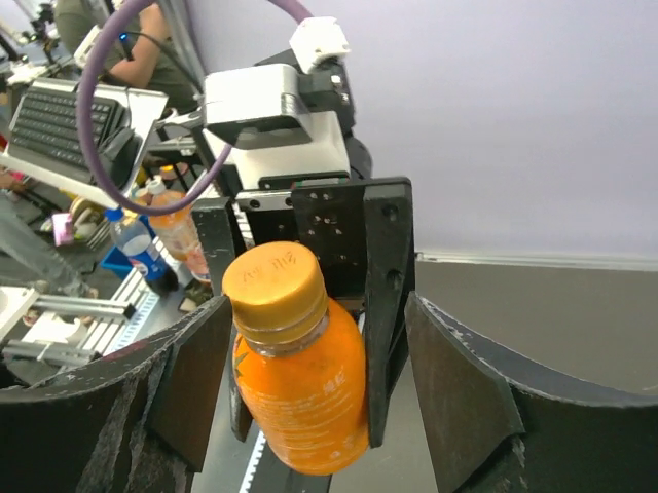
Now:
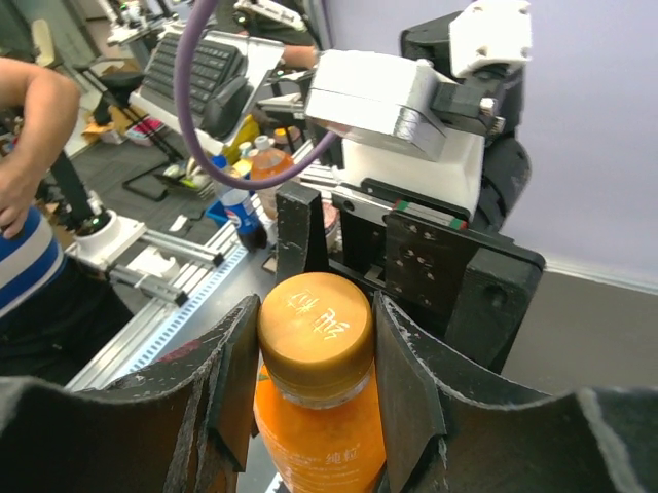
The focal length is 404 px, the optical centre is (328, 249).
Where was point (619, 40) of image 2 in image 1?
[450, 71]
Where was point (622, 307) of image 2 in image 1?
[497, 281]
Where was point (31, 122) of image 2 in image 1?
out of view
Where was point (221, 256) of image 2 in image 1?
[132, 307]
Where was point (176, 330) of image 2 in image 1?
hidden
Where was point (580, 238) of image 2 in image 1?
[456, 230]
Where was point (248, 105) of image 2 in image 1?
[139, 155]
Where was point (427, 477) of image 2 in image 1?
on the gripper
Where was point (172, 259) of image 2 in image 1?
[76, 321]
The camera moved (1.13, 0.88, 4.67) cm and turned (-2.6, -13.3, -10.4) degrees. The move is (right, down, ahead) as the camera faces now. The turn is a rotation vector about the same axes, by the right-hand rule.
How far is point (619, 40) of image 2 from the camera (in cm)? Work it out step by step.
In image 1: (450, 71)
Lens distortion: small
Corrected for the turn = (450, 71) rotated by (2.6, 13.3, 10.4) degrees = (604, 64)
Disparity in y = 64 - 40 = 24 px
Pixels from centre = 64 - 249 = -185 px
Depth = (focal length * move down - pixels from centre * move ahead) / disparity = (404 * 0.88 - (-185) * 4.67) / 24 = (355.52 - (-863.95)) / 24 = 1219.47 / 24 = 50.8 cm
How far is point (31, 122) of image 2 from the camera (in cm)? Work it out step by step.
In image 1: out of view, so can't triangulate
Depth by eye ≈ 76.4 cm
